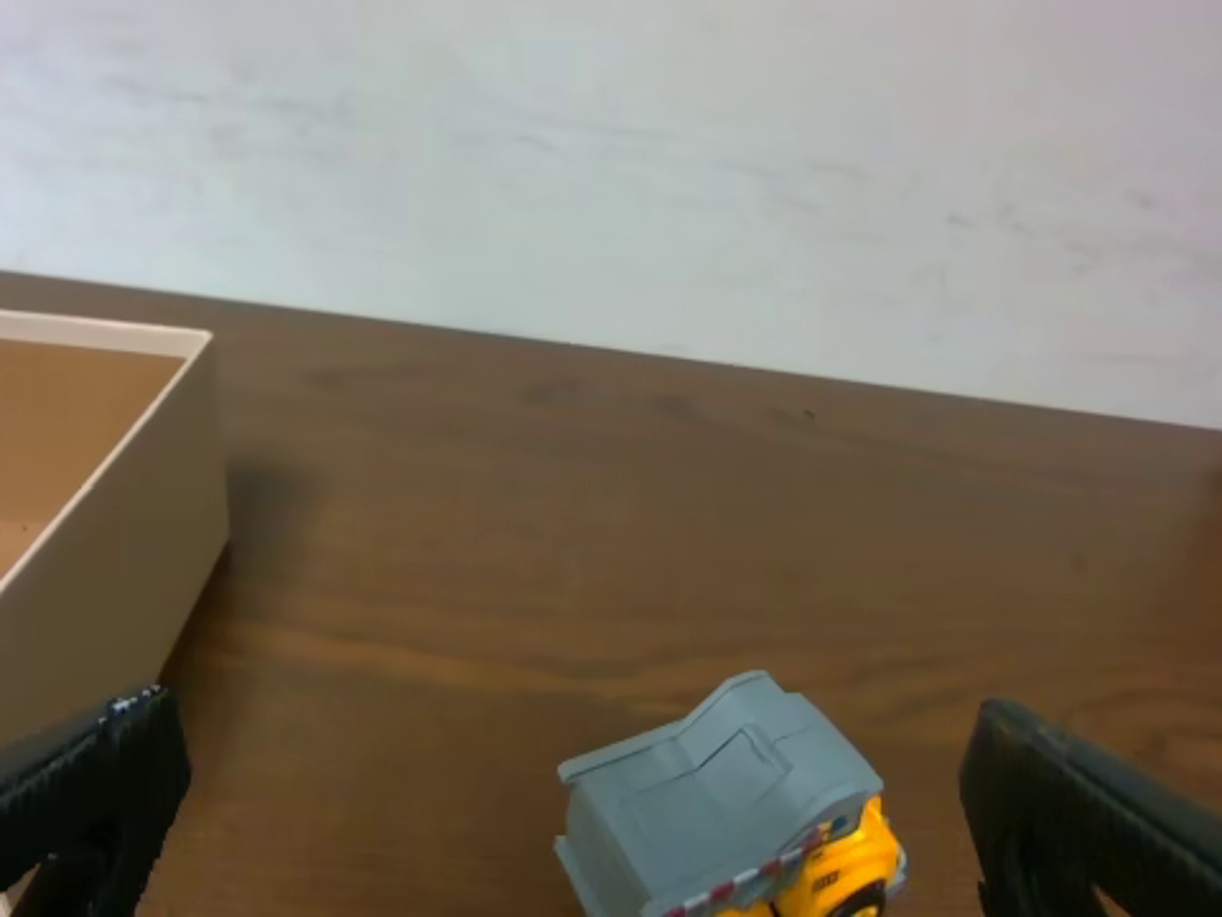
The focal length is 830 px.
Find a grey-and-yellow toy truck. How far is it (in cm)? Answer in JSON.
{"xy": [737, 803], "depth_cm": 21.4}
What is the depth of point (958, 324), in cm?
61.0
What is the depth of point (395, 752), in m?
0.294
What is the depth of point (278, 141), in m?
0.537
